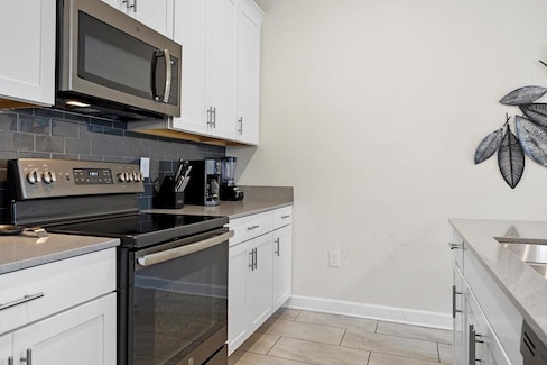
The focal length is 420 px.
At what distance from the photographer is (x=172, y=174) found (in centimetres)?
275

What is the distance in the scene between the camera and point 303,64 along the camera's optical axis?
3.34m

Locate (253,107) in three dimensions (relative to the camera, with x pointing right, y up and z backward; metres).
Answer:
(-0.16, 0.60, -3.33)

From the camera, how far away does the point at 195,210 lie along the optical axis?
2427 mm

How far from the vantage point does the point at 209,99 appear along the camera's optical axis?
2627 millimetres

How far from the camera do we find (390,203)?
313 centimetres

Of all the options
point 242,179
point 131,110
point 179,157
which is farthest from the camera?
point 242,179

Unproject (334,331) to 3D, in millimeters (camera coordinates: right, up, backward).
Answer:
(416, -1021, -2899)

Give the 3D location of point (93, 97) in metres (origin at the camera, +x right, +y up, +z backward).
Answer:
(-0.72, 0.34, -1.63)

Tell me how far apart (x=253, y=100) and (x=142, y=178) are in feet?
4.24

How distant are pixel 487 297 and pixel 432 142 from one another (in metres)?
1.95

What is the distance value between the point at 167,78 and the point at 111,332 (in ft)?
3.97

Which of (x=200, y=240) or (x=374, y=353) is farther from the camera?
(x=374, y=353)

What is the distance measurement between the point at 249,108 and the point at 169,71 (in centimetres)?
125

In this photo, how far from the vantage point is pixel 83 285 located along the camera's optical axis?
1229 mm

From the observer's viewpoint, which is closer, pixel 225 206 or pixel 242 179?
pixel 225 206

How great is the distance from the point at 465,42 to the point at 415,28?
14.0 inches

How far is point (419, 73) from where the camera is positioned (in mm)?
3036

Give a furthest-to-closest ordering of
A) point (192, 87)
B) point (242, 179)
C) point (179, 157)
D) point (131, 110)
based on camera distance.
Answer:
1. point (242, 179)
2. point (179, 157)
3. point (192, 87)
4. point (131, 110)

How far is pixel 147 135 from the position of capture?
2512 mm

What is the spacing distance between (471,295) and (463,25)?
2.12 meters

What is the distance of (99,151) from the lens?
2.10 meters
